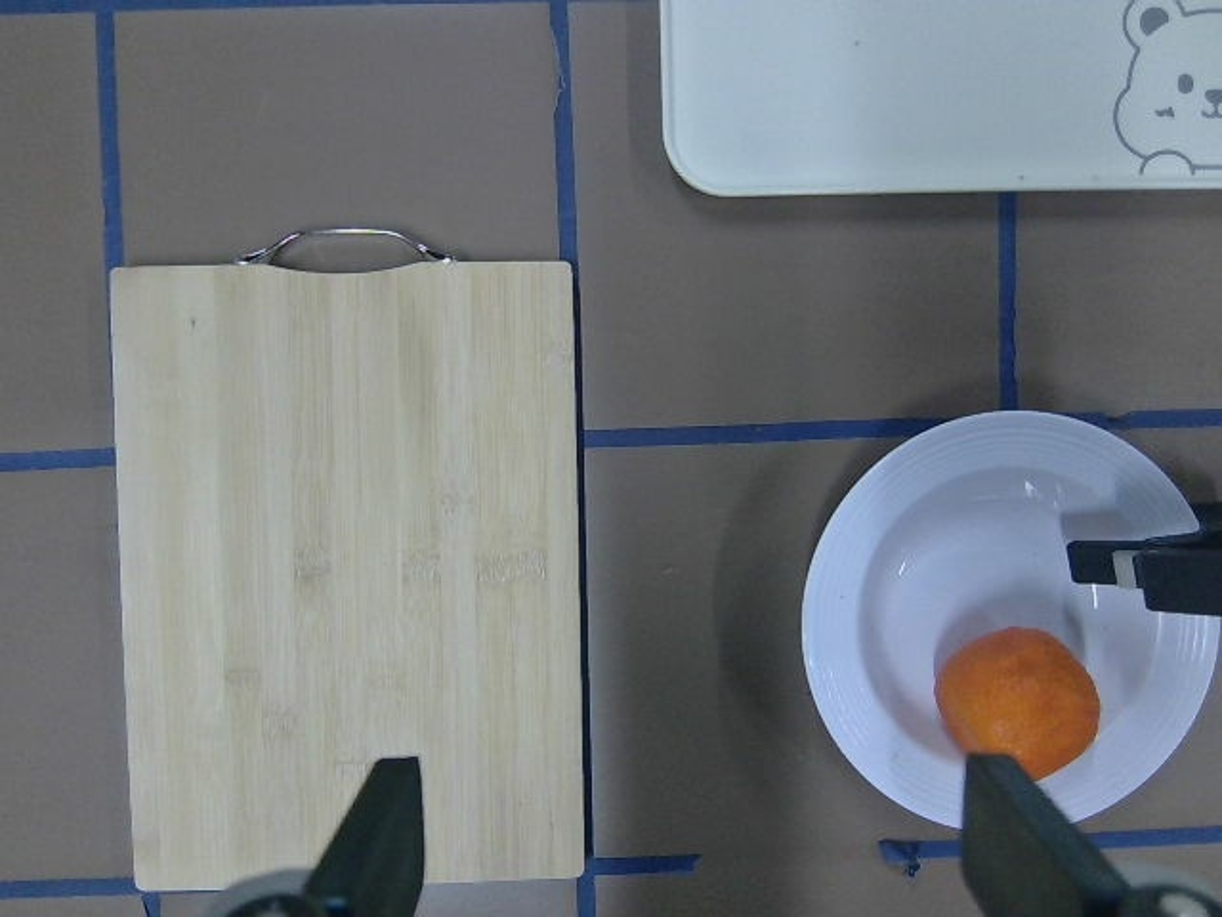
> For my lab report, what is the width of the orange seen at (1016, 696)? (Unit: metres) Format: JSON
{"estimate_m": 0.072}
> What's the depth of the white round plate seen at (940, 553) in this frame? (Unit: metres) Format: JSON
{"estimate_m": 0.485}
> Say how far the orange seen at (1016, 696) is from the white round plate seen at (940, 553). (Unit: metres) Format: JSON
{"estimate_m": 0.087}
